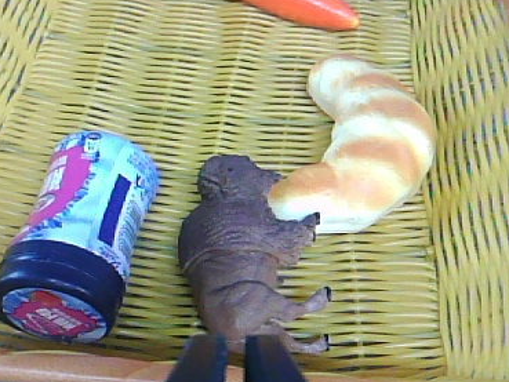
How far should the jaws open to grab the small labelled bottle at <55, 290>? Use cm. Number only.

4.2

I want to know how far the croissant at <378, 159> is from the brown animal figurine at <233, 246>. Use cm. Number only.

7.8

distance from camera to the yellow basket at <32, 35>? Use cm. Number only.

37.6

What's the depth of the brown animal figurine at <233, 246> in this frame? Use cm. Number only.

28.2

